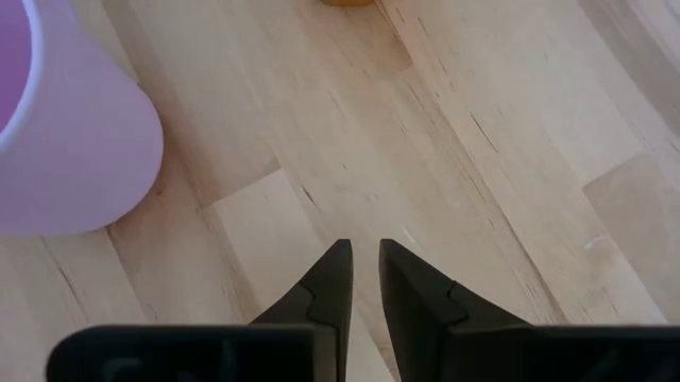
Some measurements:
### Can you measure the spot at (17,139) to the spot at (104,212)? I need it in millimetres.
64

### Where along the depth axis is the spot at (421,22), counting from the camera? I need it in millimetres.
200

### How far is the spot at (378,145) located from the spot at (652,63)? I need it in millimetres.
173

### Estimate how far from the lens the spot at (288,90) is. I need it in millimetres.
189

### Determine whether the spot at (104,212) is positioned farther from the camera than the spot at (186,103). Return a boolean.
false

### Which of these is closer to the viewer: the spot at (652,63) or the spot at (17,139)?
spot at (17,139)

